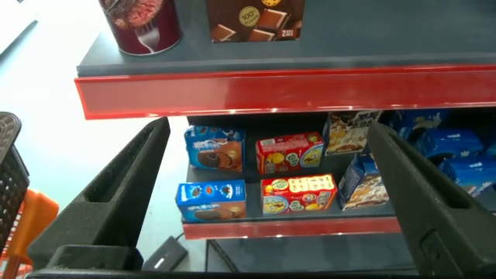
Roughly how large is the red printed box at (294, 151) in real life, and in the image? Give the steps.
Real size ~ 15.0 cm
Edges: (257, 157), (321, 148)
Apparent size = sqrt((321 - 257)**2 + (157 - 148)**2) = 65 px
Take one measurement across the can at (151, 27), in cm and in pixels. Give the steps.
Real size ~ 6.2 cm
Edges: (111, 27), (179, 27)
Apparent size = 179 - 111 = 68 px
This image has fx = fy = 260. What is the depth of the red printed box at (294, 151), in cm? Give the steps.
Depth = focal length * real size / apparent size = 260 * 15.0 / 65 = 60.0 cm
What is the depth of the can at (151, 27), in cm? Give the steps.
Depth = focal length * real size / apparent size = 260 * 6.2 / 68 = 23.7 cm
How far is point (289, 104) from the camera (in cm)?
25.1
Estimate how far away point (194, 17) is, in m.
0.297
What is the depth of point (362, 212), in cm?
55.6
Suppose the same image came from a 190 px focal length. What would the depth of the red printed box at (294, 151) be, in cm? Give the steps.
Depth = focal length * real size / apparent size = 190 * 15.0 / 65 = 43.8 cm
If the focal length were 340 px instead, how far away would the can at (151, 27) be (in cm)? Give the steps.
Depth = focal length * real size / apparent size = 340 * 6.2 / 68 = 31.0 cm
